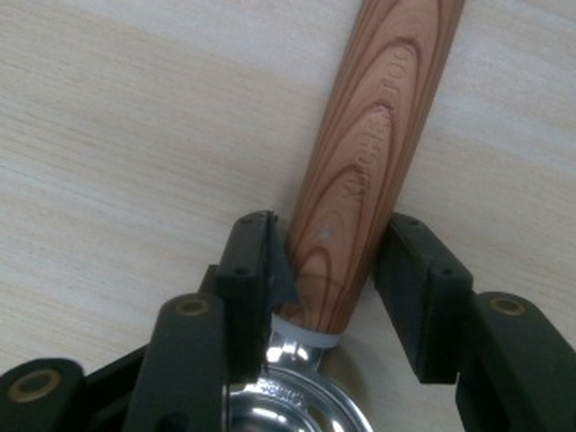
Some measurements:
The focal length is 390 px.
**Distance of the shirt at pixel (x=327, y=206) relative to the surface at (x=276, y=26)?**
I can't see the shirt here.

**distance from camera to the surface at (x=215, y=81)?**
It's about 11.0cm away.

**Estimate depth: the wooden handle at pixel (x=368, y=171).**
Approximately 8.4cm.

